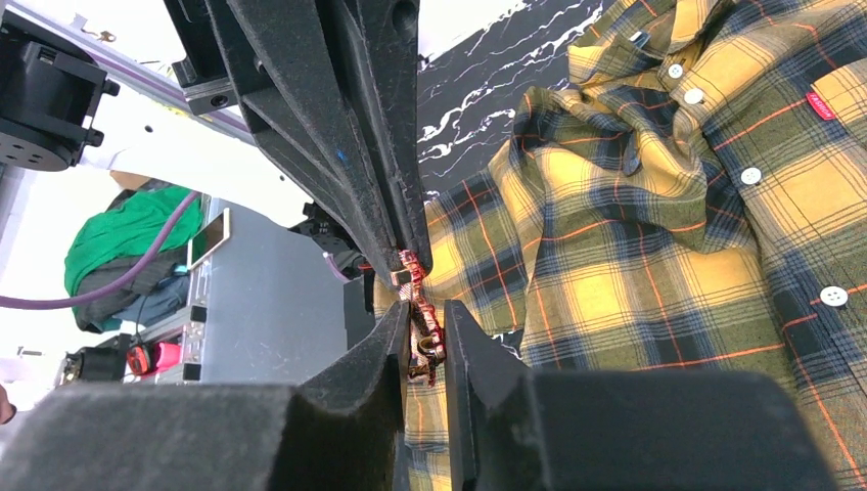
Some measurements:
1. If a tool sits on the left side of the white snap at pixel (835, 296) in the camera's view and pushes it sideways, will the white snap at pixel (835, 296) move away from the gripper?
Yes
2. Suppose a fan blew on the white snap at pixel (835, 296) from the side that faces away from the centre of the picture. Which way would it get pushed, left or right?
Left
